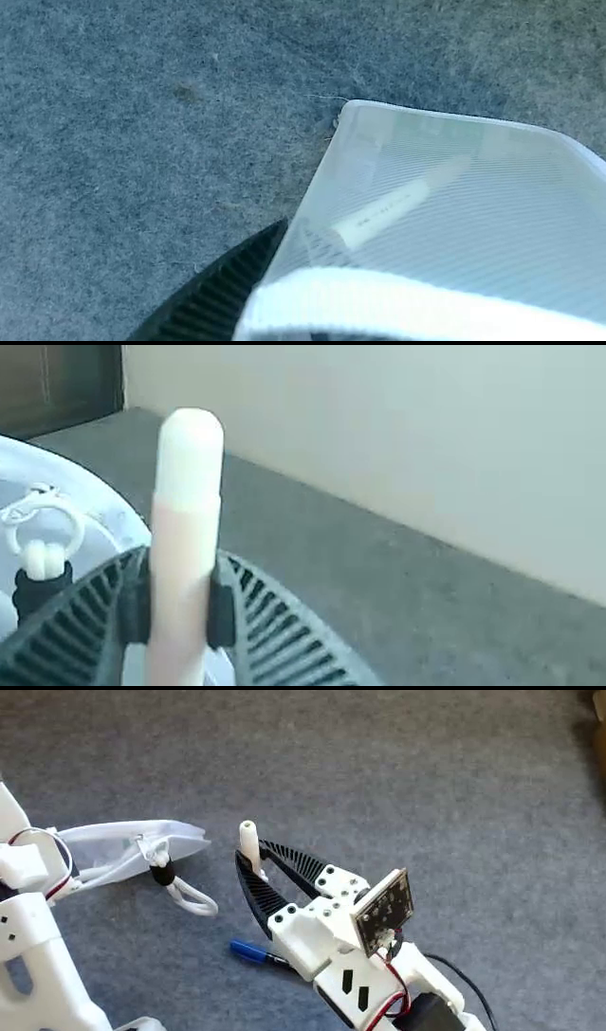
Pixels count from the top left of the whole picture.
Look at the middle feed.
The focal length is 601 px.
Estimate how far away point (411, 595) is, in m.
0.463
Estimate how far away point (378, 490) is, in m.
0.573
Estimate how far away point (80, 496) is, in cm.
19.5
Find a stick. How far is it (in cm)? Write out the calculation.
Pixel: (182, 516)
Edges: (152, 588), (209, 591)
Apparent size = √((209 - 152)² + (591 - 588)²) = 57 px
Physical size ≈ 1.1 cm
Distance = focal length × physical size / apparent size = 601 × 1.1 / 57 = 11.6 cm
